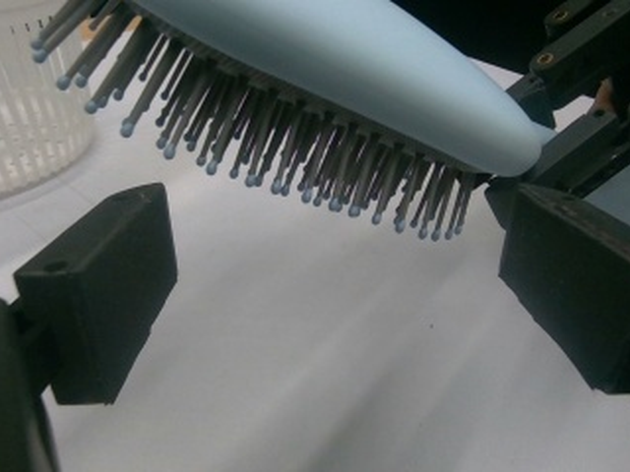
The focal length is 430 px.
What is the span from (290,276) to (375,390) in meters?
0.07

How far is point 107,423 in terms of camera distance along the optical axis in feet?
0.48

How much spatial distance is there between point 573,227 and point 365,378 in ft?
0.38

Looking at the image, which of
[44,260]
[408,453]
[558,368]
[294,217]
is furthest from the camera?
[294,217]

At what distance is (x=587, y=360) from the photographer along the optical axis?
0.07 metres

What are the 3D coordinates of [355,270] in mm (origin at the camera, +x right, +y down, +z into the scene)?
(20, 17, 213)

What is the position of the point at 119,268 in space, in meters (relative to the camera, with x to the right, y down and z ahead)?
(-0.037, 0.006, 0.080)

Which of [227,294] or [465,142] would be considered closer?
[465,142]

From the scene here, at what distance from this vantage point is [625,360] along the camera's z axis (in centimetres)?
6.7

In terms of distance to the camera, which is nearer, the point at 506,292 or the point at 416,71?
the point at 416,71

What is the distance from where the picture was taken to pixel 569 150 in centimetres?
11.5

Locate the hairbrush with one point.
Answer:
[333,79]

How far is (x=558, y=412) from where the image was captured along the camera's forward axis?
171 mm

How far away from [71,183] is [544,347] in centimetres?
25.6

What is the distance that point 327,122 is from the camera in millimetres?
93

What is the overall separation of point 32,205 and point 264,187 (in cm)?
12.2

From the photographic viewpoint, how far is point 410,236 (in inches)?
9.32

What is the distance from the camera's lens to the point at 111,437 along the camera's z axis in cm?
14.4
